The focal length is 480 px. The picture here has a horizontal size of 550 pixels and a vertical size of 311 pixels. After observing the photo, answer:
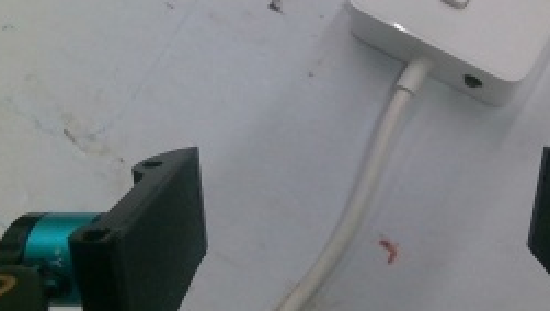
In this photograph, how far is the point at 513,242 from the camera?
19.8cm

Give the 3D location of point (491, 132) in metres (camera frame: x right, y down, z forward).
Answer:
(0.100, -0.011, 0.211)

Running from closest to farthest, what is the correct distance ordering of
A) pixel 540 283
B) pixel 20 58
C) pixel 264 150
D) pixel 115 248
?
pixel 115 248 → pixel 540 283 → pixel 264 150 → pixel 20 58

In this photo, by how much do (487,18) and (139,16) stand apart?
0.583 feet

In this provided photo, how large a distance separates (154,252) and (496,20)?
0.173 m

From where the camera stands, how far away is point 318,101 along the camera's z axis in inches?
9.14

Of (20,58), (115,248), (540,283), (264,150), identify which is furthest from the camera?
(20,58)

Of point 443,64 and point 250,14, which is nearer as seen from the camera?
point 443,64

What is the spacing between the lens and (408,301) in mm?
202

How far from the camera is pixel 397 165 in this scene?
0.712 ft

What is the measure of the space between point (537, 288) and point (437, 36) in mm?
116

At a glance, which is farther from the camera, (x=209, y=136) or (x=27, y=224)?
(x=209, y=136)

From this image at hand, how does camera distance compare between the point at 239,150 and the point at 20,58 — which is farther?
the point at 20,58

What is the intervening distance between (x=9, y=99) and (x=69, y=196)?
0.218 ft

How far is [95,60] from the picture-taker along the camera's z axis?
26.6 cm

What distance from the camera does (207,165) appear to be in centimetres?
23.7

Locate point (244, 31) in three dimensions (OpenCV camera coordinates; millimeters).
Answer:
(-15, -63, 250)

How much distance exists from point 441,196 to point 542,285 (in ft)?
0.188

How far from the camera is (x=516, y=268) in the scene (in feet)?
0.639

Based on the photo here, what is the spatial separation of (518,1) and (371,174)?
9.7 cm

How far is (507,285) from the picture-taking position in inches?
7.64

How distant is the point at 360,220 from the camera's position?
0.213 meters

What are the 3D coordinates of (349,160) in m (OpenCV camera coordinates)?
(0.036, 0.003, 0.222)
